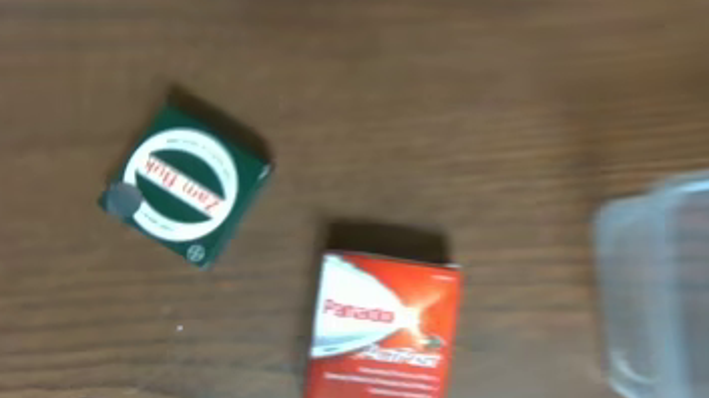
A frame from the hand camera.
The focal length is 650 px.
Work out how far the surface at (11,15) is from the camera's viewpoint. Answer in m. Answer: Looks like 0.373 m.
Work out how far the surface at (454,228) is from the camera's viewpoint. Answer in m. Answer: Looks like 0.370 m.
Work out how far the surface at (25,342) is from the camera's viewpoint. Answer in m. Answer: Looks like 0.364 m.
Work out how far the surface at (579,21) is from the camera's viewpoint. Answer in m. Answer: Looks like 0.378 m.
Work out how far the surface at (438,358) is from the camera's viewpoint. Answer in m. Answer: Looks like 0.337 m.
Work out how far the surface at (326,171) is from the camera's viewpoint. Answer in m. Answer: Looks like 0.371 m.
